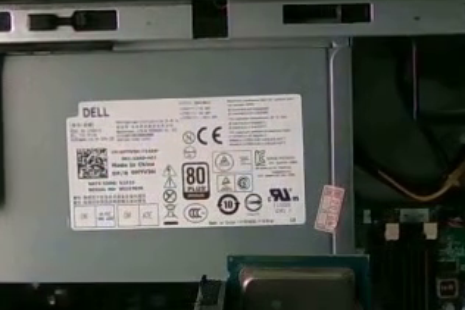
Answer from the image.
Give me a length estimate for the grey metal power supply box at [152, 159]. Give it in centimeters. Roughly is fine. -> 11cm
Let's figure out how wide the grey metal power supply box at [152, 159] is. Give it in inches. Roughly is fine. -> 3in
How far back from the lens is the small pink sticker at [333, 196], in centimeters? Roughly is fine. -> 19cm
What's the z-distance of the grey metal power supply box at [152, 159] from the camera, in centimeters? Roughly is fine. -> 19cm
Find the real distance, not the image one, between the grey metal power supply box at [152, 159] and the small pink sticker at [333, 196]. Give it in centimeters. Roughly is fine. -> 6cm
